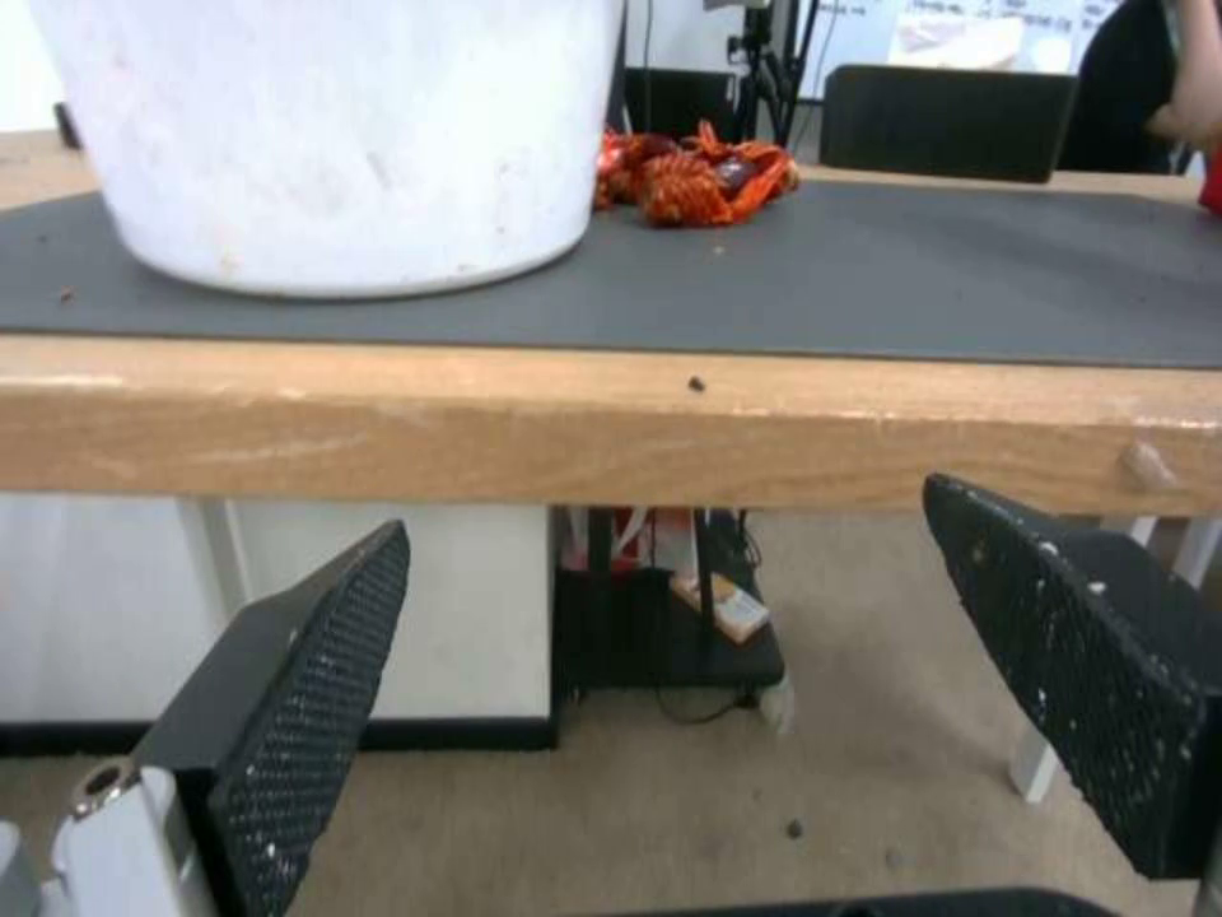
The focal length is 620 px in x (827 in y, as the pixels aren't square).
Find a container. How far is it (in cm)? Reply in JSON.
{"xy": [307, 148], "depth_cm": 17.3}
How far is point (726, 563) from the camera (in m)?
1.35
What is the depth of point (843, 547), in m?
1.57
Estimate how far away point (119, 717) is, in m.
1.00
